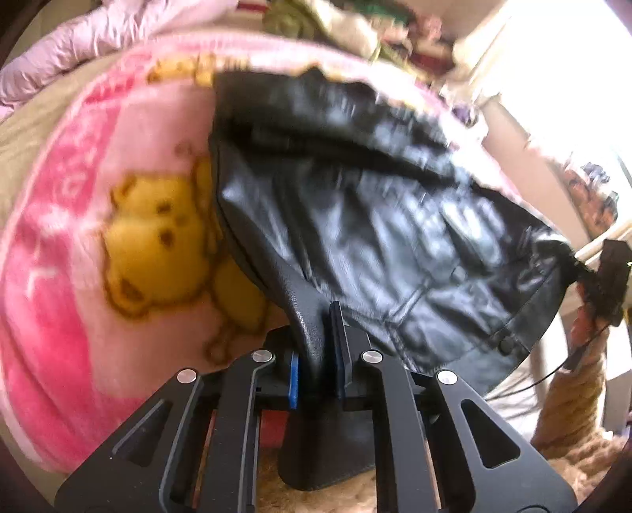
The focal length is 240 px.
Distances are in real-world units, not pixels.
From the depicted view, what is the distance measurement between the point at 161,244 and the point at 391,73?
1041mm

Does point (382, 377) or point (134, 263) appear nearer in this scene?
point (382, 377)

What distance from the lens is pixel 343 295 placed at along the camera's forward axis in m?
0.179

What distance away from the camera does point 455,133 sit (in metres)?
0.592

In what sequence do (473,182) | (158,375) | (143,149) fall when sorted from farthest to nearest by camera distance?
(473,182) > (143,149) > (158,375)

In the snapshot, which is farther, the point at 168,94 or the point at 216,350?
the point at 168,94

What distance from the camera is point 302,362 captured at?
3.39 inches

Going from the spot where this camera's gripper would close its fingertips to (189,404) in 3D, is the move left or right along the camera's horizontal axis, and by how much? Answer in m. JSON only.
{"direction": "left", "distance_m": 0.037}

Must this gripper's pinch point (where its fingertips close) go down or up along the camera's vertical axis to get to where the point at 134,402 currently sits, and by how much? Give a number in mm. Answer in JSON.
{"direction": "down", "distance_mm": 65}

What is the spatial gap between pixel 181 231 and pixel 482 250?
35.6 centimetres

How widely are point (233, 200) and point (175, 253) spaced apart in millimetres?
58

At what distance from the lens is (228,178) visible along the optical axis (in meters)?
0.171

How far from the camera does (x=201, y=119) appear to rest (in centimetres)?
24.4

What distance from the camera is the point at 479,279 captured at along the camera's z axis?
250 millimetres

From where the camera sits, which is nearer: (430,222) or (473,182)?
(430,222)

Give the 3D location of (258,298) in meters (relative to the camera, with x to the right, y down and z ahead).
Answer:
(-0.041, 0.034, 0.171)

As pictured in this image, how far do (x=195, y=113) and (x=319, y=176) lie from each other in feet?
0.617

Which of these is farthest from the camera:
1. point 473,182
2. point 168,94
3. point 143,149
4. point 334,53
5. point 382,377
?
point 334,53

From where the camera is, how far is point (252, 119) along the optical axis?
20.7 cm

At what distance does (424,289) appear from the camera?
213 millimetres

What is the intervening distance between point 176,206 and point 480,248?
365mm

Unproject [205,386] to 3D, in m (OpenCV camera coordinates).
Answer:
(-0.037, 0.045, 0.066)

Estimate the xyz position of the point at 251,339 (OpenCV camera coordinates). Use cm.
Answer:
(-4.4, 6.1, 15.7)

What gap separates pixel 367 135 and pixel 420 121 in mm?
183

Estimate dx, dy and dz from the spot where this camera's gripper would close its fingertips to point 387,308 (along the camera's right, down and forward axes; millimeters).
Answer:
(59, 12, 59)

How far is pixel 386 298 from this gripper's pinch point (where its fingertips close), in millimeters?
86

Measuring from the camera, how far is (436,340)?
188 millimetres
